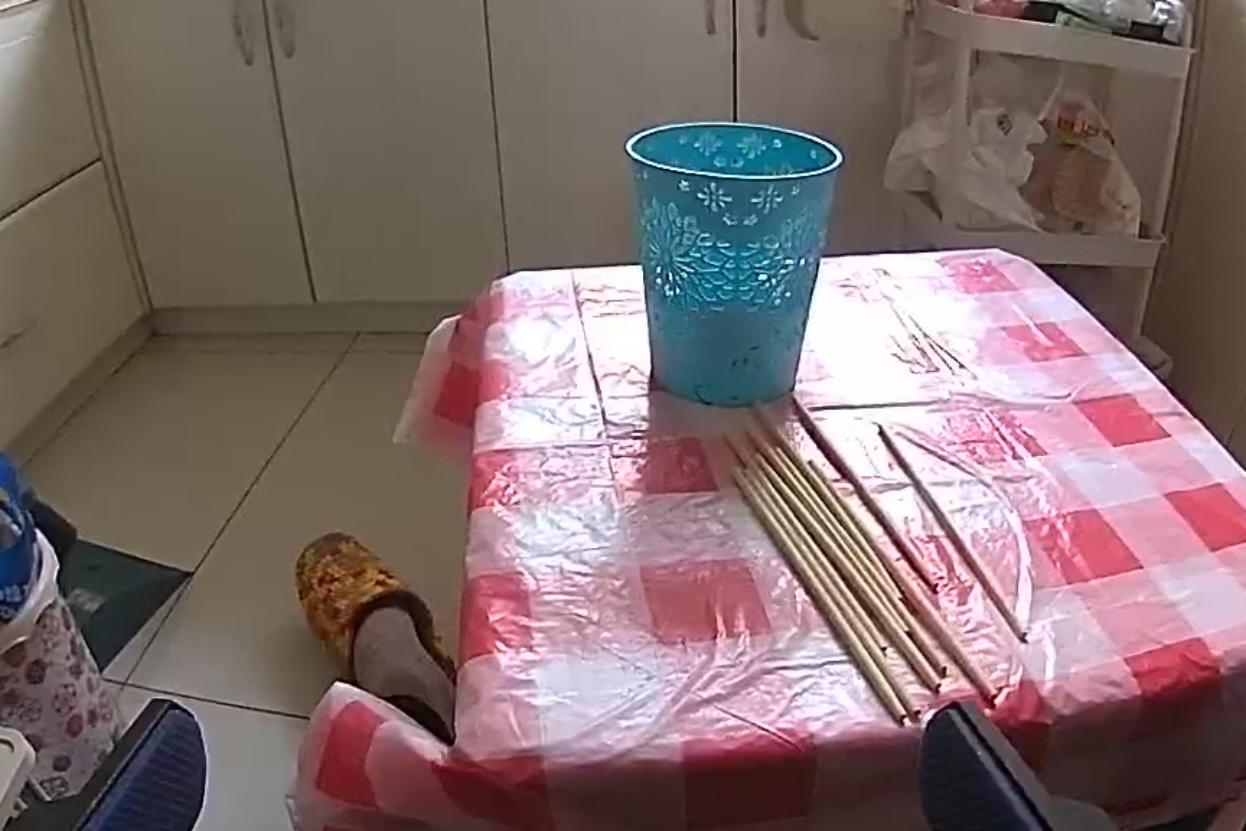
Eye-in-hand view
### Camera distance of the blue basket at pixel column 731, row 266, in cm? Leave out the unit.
51

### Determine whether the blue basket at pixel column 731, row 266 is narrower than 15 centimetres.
yep

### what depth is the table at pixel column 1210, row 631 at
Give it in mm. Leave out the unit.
361

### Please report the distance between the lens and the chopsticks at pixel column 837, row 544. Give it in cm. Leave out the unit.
45

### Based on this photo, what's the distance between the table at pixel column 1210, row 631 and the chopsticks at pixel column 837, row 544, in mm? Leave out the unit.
213

